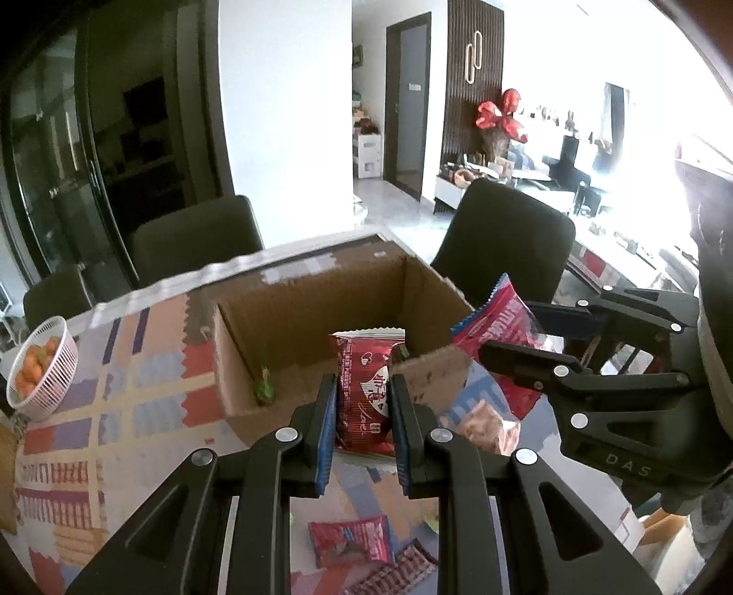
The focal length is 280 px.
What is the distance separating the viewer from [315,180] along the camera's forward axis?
127.2cm

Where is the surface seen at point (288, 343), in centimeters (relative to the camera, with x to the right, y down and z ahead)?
(-9.3, 4.0, 34.0)

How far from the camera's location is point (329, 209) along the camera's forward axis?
1.41m

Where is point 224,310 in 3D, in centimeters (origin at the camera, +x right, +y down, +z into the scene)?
(-14.7, -0.1, 27.4)

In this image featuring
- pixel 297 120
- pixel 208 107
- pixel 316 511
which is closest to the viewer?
pixel 316 511

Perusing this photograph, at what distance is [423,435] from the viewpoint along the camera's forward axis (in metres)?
0.08

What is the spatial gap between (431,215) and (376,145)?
4.458 feet

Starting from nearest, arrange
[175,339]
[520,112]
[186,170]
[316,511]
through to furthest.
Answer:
1. [316,511]
2. [175,339]
3. [186,170]
4. [520,112]

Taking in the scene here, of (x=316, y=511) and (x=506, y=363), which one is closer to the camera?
(x=506, y=363)

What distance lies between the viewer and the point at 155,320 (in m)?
0.45

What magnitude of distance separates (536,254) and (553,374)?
26.13 inches

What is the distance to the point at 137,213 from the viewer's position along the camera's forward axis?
129.1 cm

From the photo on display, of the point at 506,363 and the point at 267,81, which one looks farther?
the point at 267,81

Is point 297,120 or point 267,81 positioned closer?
point 267,81

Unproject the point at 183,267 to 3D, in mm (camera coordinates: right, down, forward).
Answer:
(-482, -118, 636)

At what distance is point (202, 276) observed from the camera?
55.3cm

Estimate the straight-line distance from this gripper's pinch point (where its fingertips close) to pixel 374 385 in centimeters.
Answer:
2.4

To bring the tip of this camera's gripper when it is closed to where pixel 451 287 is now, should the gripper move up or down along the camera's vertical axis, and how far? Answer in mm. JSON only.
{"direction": "up", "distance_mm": 59}

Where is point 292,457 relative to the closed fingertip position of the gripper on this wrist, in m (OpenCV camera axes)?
(-0.020, 0.007, -0.059)

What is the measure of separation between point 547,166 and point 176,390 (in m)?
4.13

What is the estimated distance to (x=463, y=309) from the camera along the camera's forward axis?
0.857ft

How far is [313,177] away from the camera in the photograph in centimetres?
125.5

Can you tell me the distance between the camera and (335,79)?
95.7 centimetres

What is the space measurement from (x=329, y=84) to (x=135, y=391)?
4.389 feet

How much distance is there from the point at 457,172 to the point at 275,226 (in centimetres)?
157.2

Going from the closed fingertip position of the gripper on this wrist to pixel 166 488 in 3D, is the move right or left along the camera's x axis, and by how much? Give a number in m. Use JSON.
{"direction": "left", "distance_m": 0.050}

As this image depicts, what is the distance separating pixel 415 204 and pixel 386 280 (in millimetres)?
2662
